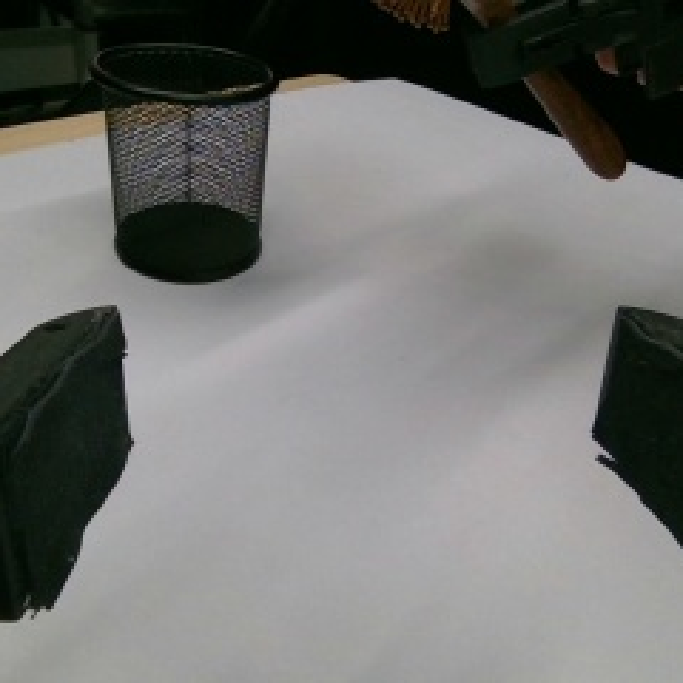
Distance (the brush at pixel <581, 126>, the cup at pixel <209, 212>) (metres): 0.180
the cup real-world length (metres): 0.127
the cup est. width (metres): 0.073
